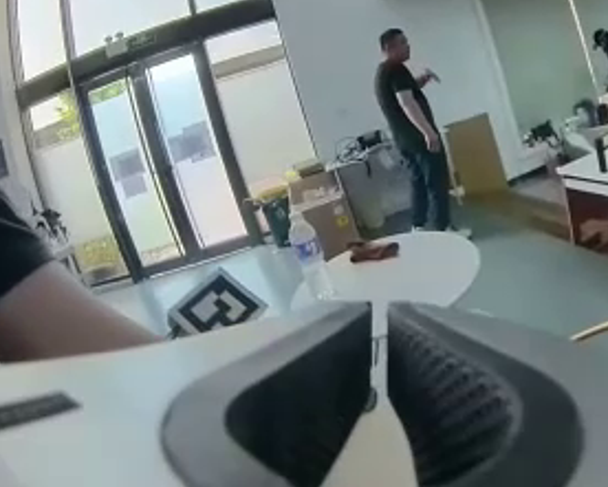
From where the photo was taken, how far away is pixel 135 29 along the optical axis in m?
3.226

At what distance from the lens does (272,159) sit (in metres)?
3.682

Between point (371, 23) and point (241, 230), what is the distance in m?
2.767

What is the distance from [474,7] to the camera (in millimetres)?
2827

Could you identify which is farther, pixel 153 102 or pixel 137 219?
pixel 137 219

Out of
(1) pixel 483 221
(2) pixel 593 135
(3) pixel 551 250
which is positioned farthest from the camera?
(2) pixel 593 135

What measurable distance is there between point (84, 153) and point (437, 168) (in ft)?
12.833

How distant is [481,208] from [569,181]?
140.2 cm

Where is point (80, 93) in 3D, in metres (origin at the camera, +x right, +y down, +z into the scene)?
(-2.730, -1.553, 3.445)

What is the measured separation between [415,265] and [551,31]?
4.576 m

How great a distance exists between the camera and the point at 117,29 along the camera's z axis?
3.227 m

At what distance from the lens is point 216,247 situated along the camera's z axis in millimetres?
4027

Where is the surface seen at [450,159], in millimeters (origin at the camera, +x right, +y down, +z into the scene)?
(1554, -843, 3235)

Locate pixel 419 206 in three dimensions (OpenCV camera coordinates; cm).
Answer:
(95.0, -28.3, 264.8)

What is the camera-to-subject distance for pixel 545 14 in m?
2.916

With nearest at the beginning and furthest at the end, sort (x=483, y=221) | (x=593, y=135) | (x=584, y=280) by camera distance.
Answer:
(x=584, y=280) < (x=483, y=221) < (x=593, y=135)

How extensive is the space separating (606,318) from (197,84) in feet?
13.132

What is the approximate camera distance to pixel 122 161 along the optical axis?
3.720 m

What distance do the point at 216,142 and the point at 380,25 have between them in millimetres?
2232

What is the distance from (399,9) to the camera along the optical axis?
287.0cm

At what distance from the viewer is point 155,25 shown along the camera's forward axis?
10.519 feet

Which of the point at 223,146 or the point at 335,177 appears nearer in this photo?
the point at 335,177
